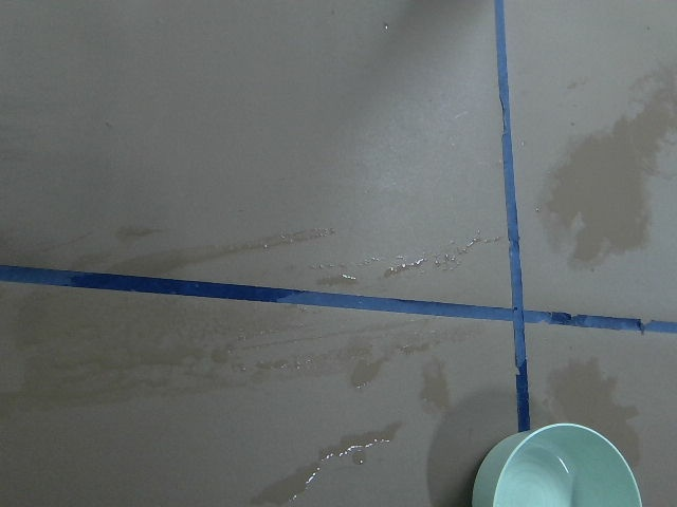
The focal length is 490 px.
Work out how far the spot at (555, 444) is from the camera's viewpoint. (in cm) Round it.
36 centimeters

Work out how far the spot at (260, 138) is from the camera's viewpoint. (in cm) Round it.
37 centimeters

Work out how far the spot at (544, 33) is from the camera's viewpoint. (in cm) Round it.
47 centimeters

Work out how far the spot at (244, 224) is from the camera's viewpoint. (in cm) Round it.
35 centimeters

Work out how far the spot at (334, 37) is from the camera's viewpoint. (in cm) Round it.
40 centimeters

